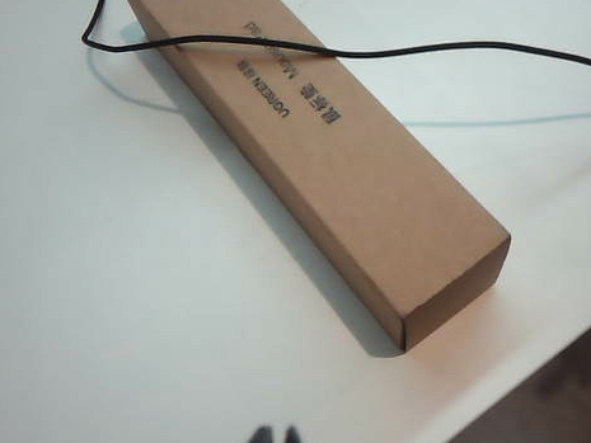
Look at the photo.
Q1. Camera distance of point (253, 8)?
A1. Estimated at 33.8 cm.

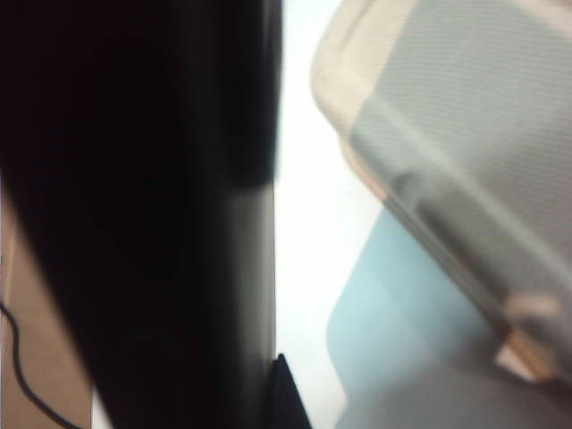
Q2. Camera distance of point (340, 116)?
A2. Estimated at 21.6 cm.

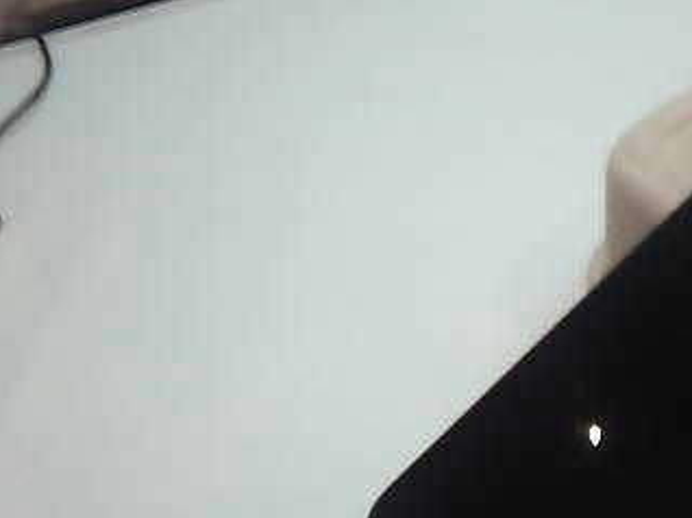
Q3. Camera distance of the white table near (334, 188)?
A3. Estimated at 43.9 cm.

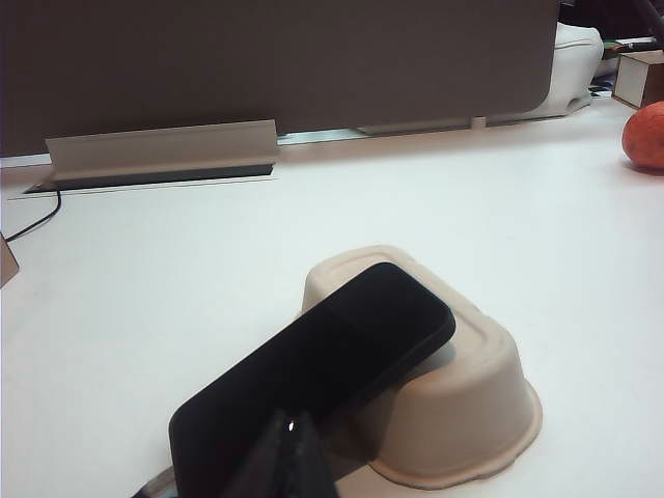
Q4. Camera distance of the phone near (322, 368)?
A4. Estimated at 25.3 cm.

